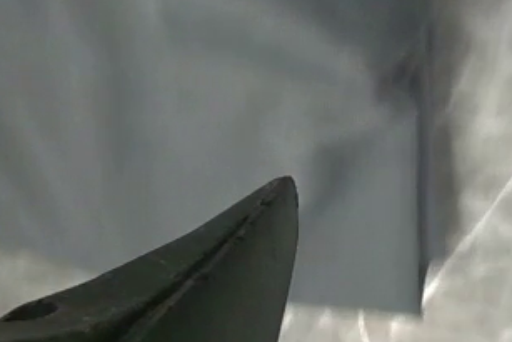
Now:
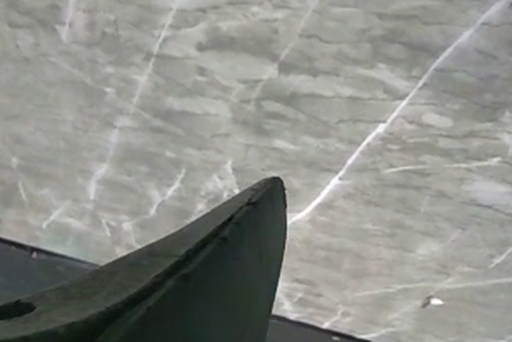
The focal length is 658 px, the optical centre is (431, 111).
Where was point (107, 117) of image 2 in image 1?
hidden
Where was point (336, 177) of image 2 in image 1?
[436, 278]
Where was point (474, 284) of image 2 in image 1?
out of view
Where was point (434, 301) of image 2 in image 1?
out of view
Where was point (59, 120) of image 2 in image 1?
hidden
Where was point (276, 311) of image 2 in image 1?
out of view
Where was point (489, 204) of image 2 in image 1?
out of view
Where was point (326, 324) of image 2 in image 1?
out of view
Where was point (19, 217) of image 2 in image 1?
hidden
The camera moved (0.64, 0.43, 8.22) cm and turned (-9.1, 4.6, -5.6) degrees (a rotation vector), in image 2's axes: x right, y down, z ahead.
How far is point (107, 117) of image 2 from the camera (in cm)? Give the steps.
Match in image 1: hidden, so can't triangulate
Estimated depth ≈ 25.5 cm
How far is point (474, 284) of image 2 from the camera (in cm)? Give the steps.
Match in image 1: out of view, so can't triangulate
Estimated depth ≈ 29.5 cm
